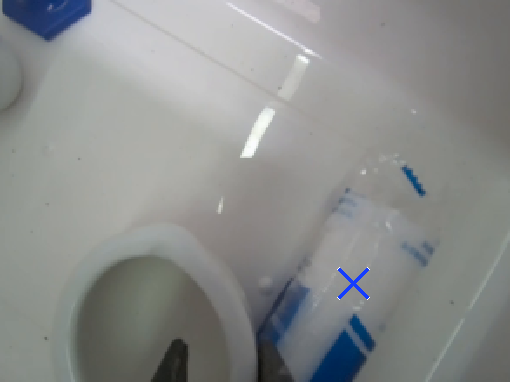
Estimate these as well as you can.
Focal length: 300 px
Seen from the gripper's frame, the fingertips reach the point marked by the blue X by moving 4.6 cm right, 1.6 cm up and 1.2 cm forward.
